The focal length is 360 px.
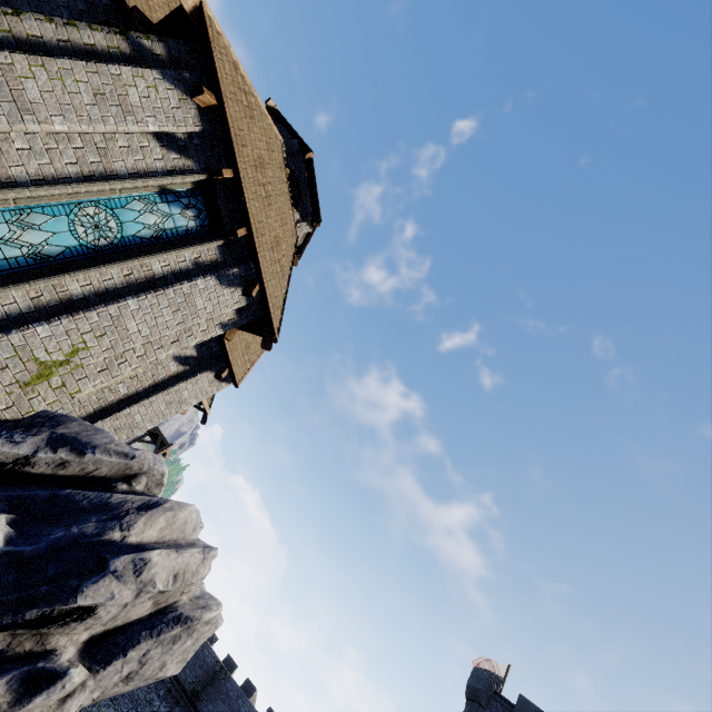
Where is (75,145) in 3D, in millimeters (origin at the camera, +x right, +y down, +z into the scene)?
(-4833, -3627, 6125)

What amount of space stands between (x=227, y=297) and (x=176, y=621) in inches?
267

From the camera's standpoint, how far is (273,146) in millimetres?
10180

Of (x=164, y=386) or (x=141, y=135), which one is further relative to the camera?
(x=164, y=386)

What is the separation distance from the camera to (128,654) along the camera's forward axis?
6.13 metres

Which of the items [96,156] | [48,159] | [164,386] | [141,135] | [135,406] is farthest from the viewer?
[164,386]

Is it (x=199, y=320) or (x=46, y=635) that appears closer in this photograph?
(x=46, y=635)

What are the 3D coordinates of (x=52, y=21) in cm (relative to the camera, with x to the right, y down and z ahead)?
(-477, -526, 560)

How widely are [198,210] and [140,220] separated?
4.23ft

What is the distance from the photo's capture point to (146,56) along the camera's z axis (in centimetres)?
660

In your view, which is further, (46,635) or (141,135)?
(141,135)

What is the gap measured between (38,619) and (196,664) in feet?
99.0

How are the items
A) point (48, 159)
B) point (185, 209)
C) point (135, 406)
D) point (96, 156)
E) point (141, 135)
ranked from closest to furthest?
point (48, 159) < point (96, 156) < point (141, 135) < point (185, 209) < point (135, 406)

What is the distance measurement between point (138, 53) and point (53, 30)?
49.1 inches

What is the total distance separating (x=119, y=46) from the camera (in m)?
6.28

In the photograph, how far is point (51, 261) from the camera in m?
6.36

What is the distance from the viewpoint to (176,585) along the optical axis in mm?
6605

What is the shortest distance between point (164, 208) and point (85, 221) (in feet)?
4.92

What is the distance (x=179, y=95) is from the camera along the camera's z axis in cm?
698

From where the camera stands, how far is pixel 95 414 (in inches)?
391

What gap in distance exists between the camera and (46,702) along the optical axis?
5.21m

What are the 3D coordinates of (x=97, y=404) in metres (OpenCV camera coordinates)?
(-7.20, 1.35, 9.91)

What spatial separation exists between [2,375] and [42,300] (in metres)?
1.38
